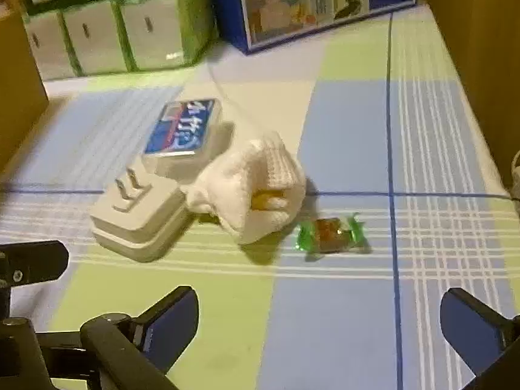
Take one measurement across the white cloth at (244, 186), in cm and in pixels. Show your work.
Real size ≈ 6.0 cm
Edge pixels: (220, 155), (276, 229)
Size in pixels = √((276 − 220)² + (229 − 155)²) = 93 px
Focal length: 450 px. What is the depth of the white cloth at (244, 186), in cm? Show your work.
Depth = focal length × real size ÷ size in pixels = 450 × 6.0 ÷ 93 = 29.0 cm
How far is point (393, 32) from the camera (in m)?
0.554
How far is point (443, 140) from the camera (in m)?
0.376
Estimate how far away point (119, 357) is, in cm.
7.5
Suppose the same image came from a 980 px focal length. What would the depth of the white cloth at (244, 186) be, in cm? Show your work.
Depth = focal length × real size ÷ size in pixels = 980 × 6.0 ÷ 93 = 63.2 cm
